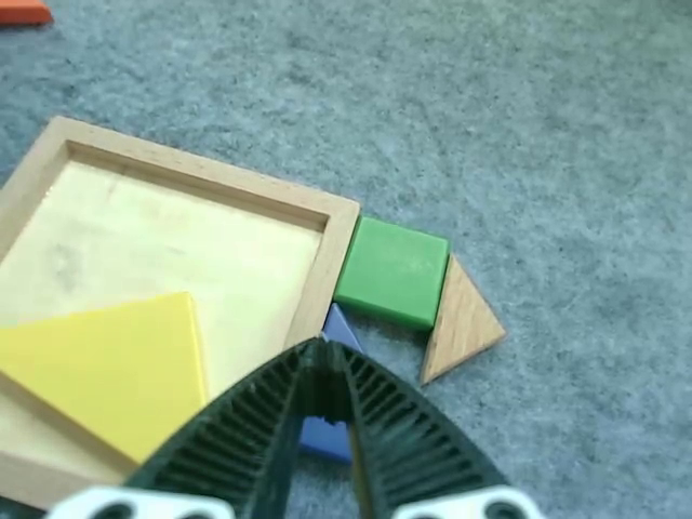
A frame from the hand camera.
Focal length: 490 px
Question: how far between the spot at pixel (490, 481) and the bare wooden triangle @ (460, 319)
I need it in centimeters.
Answer: 8.9 centimeters

Question: Find the distance between the bare wooden triangle @ (460, 319) and the camera. I need it in centimeters.
Answer: 16.7 centimeters

Question: Estimate how far from the lens the green square @ (391, 271) is. I need it in centimeters.
Answer: 17.2 centimeters

Question: Give me the range from the camera to the spot at pixel (100, 208). I need it in centimeters.
Answer: 17.9 centimeters

Question: In three-dimensional space, how far apart are the spot at pixel (607, 404) and the green square @ (391, 271) in centimeters?
Answer: 8.7 centimeters

Question: Could you estimate how far the spot at pixel (152, 186) is from the camera in centimeters?
Answer: 18.4 centimeters

